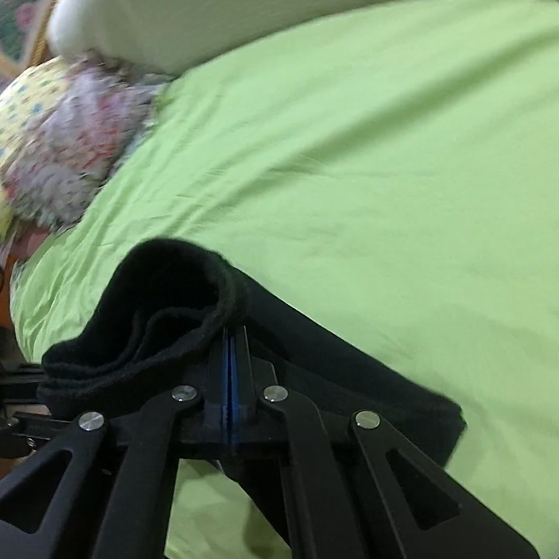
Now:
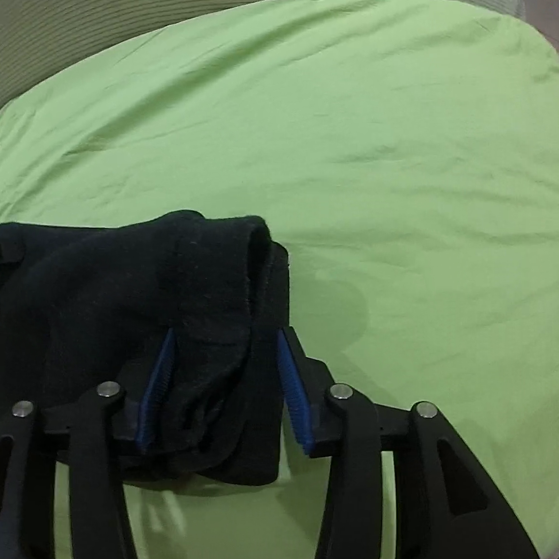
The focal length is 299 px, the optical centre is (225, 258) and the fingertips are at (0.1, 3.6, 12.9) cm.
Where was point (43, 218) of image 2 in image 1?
[237, 243]
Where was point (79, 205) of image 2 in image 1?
[283, 245]
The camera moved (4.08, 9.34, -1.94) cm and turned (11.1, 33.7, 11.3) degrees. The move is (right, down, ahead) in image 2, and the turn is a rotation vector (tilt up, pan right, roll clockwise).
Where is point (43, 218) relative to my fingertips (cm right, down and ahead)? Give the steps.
In image 1: (237, 243)
Lens distortion: large, but it mostly cancels out here
With the camera's turn undone = (237, 243) rotated by (-11.1, -33.7, -11.3) degrees = (45, 323)
Shift in y = 323 - 218 = 105 px
Pixels from centre = 323 - 258 = 65 px
Depth = (focal length · move down - pixels from centre · move ahead) / shift = (299 · 9.34 - 65 · (-1.94)) / 105 = (2792.66 - (-126.1)) / 105 = 2918.76 / 105 = 27.8 cm
Right of the camera ≈ -19.8 cm
Down from the camera ≈ -4.3 cm
Offset = (right, down, depth) - fingertips = (-19.8, -4.3, 27.8) - (0.1, 3.6, 12.9) = (-19.9, -7.9, 14.9) cm
Between the fingers? no
